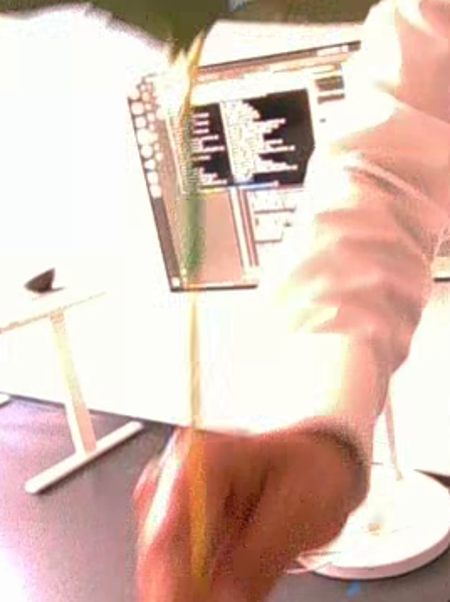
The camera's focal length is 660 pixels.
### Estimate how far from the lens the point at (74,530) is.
7.5 ft

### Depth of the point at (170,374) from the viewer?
9.2 ft

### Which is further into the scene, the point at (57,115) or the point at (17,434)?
the point at (17,434)

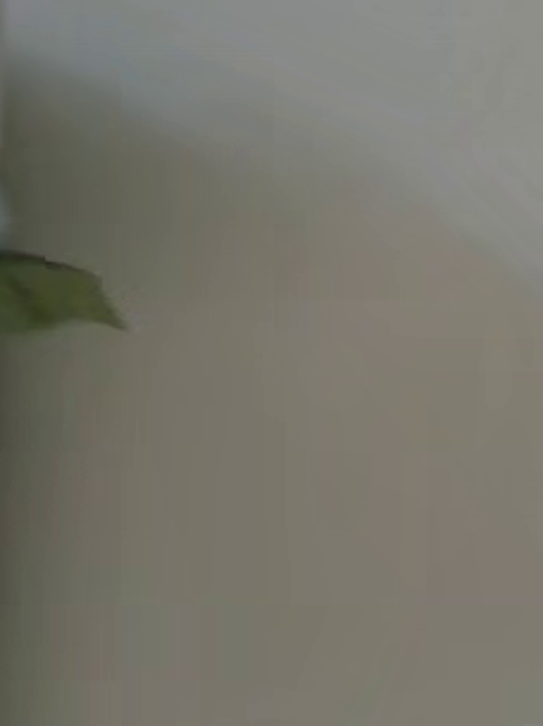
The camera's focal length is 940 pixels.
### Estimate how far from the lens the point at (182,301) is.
1.1 ft

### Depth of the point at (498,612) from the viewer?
1.2 ft

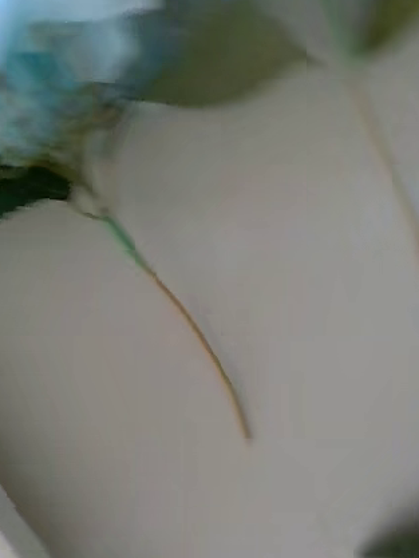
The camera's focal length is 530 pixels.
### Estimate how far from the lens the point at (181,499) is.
1.1 ft

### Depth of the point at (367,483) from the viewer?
1.2 ft

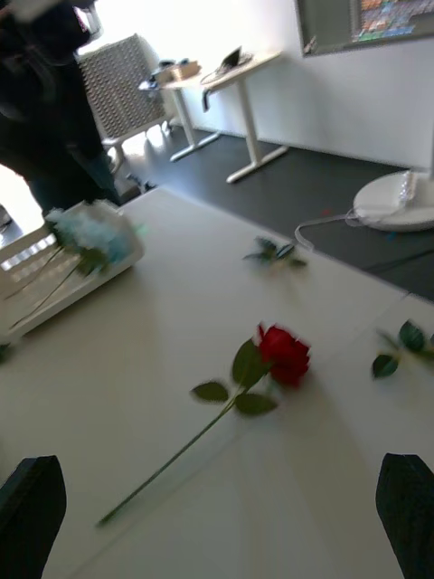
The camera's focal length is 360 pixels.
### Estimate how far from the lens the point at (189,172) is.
10.6 ft

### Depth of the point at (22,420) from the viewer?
1.9 ft

